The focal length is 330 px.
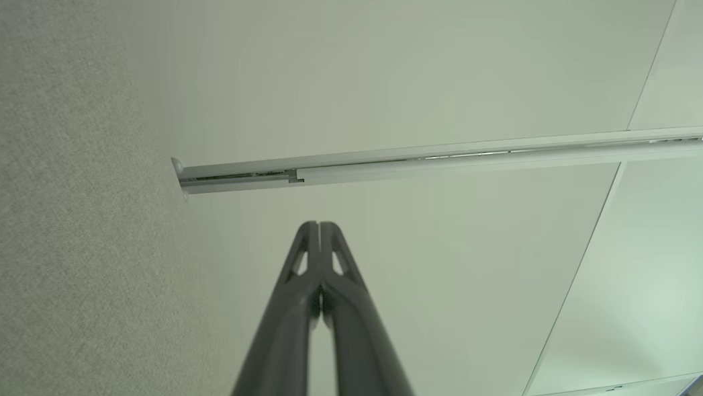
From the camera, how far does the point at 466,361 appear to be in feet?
3.665

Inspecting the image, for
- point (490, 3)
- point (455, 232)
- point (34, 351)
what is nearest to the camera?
point (34, 351)

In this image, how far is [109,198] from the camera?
0.234m

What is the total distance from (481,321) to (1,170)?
1.126m

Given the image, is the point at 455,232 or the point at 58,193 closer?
the point at 58,193

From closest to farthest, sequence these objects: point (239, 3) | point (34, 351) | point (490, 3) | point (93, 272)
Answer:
point (34, 351)
point (93, 272)
point (239, 3)
point (490, 3)

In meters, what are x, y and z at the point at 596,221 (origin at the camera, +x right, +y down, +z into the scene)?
(0.644, 0.062, 0.890)

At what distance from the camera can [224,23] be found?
0.581m

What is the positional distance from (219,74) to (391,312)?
764mm

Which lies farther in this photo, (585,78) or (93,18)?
(585,78)

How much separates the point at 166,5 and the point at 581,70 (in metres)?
0.822

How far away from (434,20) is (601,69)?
0.385 m

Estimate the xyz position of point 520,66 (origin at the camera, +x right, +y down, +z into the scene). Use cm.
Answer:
(34.6, -26.9, 69.4)

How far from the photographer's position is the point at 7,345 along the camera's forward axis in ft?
0.451

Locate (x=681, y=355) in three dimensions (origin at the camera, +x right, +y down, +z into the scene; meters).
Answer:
(1.255, 0.597, 1.242)

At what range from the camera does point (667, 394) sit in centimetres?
140.3

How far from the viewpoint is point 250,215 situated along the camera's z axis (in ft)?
2.508

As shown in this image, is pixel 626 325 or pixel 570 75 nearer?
pixel 570 75

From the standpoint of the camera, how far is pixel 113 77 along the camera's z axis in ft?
0.873

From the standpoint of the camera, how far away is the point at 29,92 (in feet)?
0.556

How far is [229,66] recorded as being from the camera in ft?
2.016

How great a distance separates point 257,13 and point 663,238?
3.840 feet
